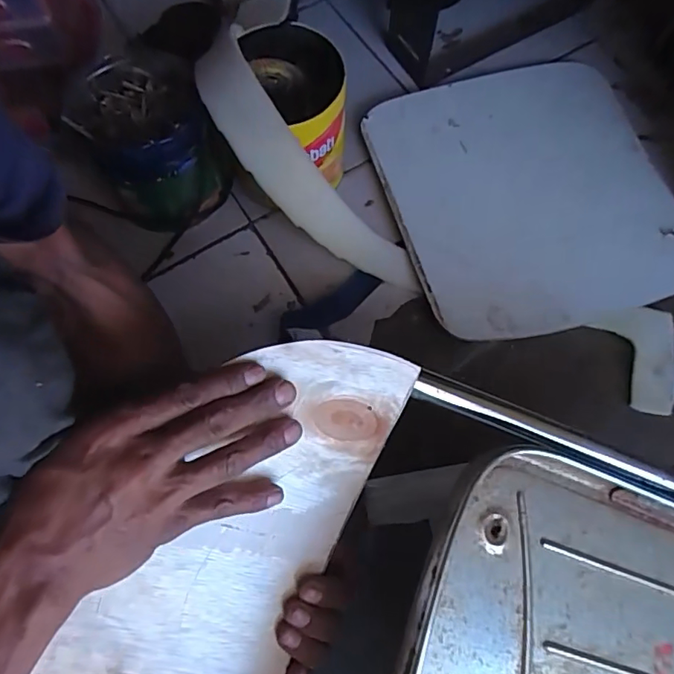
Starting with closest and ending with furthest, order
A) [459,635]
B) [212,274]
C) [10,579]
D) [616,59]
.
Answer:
[10,579] < [459,635] < [212,274] < [616,59]

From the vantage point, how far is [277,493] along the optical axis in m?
0.337

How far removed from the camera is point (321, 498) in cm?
36.4

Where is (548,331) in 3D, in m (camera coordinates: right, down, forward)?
(0.250, -0.007, 0.613)

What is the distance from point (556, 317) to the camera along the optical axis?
619 mm

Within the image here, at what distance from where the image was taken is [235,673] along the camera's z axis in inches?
13.68

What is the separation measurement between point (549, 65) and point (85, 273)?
71.9cm

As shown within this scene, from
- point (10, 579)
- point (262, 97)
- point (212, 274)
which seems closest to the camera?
point (10, 579)

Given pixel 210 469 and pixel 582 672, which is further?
pixel 582 672

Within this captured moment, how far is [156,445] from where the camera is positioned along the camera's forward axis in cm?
28.0

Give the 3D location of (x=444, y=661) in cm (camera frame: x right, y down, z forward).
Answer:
(6.6, 19.8, 32.4)

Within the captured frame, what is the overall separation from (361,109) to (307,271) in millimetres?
246

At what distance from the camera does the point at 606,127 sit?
0.699 m

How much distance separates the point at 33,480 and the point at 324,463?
0.578ft

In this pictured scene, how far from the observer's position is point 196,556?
0.336 metres

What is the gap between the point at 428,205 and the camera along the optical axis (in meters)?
0.683

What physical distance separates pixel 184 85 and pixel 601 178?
0.536m

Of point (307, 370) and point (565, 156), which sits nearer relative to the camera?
point (307, 370)

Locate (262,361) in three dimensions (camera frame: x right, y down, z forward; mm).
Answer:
(-47, 15, 327)

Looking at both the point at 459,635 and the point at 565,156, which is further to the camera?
the point at 565,156

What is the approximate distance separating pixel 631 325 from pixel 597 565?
34.7 cm

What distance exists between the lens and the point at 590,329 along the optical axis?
0.620 metres

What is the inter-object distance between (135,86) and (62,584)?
0.524 m
